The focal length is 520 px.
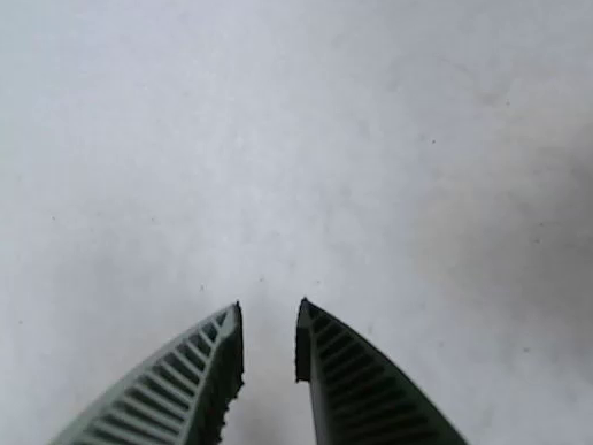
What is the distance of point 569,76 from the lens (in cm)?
17.4

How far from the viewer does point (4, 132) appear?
0.227m

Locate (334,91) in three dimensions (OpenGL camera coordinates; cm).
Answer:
(1.4, 4.8, -19.0)

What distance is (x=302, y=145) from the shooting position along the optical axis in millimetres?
189

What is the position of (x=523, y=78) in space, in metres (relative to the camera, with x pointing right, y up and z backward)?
(0.074, 0.047, -0.177)

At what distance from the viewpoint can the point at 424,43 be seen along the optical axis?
7.39 inches

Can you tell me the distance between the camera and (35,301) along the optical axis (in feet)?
0.664

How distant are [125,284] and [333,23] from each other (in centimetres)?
12.6

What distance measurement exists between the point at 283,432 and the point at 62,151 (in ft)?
0.471

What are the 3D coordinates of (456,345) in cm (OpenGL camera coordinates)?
(4.8, -3.7, -16.1)

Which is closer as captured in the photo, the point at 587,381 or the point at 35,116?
the point at 587,381

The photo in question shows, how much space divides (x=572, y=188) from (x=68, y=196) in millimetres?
181

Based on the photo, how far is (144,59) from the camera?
218mm

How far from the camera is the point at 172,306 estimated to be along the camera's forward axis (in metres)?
0.189

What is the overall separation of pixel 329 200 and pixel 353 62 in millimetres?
52

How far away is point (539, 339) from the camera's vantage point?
0.516 ft

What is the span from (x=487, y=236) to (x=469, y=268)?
0.038ft

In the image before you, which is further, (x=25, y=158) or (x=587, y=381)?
(x=25, y=158)

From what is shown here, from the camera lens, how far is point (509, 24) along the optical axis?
0.182 metres

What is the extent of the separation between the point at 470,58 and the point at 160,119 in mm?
117
